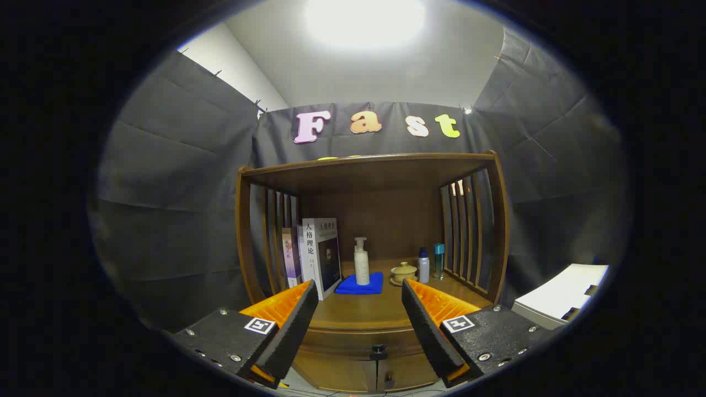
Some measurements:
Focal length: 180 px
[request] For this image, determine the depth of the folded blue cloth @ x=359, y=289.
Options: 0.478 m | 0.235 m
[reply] 0.478 m
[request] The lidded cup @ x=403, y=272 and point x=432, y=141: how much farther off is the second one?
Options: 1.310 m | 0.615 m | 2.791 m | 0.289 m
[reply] 0.615 m
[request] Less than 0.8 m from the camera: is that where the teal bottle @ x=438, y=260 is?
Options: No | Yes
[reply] Yes
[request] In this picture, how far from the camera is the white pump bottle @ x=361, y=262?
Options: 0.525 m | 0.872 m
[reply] 0.525 m
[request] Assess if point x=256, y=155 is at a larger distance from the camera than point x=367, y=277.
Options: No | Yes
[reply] Yes
